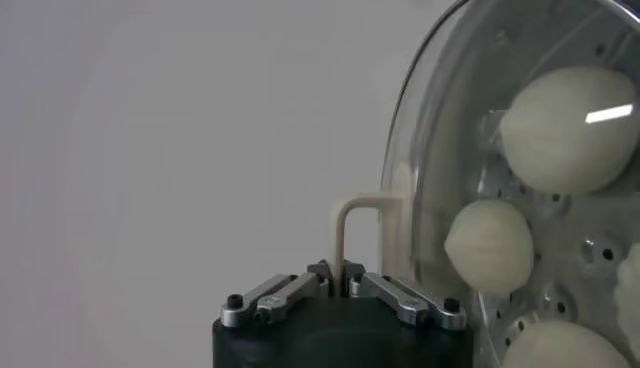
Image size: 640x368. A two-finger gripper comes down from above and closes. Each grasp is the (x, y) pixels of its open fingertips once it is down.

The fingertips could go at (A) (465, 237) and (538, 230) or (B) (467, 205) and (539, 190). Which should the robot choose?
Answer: A

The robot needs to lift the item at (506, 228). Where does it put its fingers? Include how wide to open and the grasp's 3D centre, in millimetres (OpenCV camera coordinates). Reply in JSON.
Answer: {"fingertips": [[487, 192], [510, 307]], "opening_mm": 90, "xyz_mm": [138, 48, 256]}

